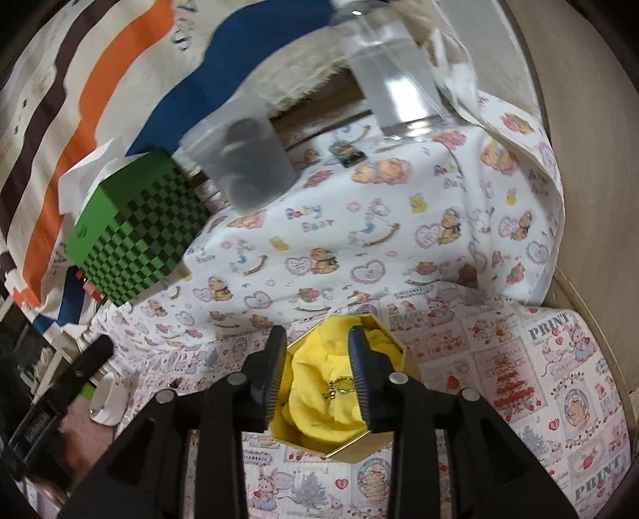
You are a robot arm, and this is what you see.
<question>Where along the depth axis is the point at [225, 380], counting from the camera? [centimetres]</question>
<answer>Looks like 7.8 centimetres.</answer>
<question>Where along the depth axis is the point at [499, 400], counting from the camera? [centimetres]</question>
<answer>Looks like 13.0 centimetres.</answer>
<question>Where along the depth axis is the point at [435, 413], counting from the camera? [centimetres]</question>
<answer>Looks like 6.1 centimetres.</answer>
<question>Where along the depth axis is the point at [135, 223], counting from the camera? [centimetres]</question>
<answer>Looks like 20.1 centimetres.</answer>
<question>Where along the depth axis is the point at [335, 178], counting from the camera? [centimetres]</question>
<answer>Looks like 19.3 centimetres.</answer>
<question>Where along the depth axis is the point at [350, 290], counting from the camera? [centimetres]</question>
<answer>Looks like 26.8 centimetres.</answer>
